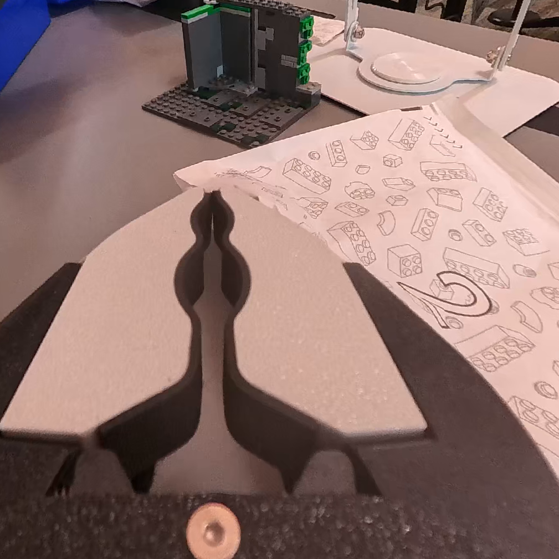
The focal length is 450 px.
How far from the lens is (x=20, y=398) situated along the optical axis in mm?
66

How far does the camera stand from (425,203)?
0.814 ft

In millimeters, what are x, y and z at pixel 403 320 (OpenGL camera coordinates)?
(22, -6, -88)

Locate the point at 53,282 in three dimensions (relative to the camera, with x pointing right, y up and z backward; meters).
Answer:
(-0.046, 0.000, -0.086)

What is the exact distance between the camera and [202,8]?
34.6cm

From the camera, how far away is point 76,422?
64 millimetres

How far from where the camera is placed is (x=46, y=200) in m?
0.29

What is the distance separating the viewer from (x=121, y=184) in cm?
30.2

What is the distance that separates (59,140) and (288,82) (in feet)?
0.66

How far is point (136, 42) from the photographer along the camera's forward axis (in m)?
0.48

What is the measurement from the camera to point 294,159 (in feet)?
0.88

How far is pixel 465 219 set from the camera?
247 millimetres

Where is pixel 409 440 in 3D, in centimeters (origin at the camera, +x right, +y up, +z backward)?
(1.7, -2.2, -7.0)
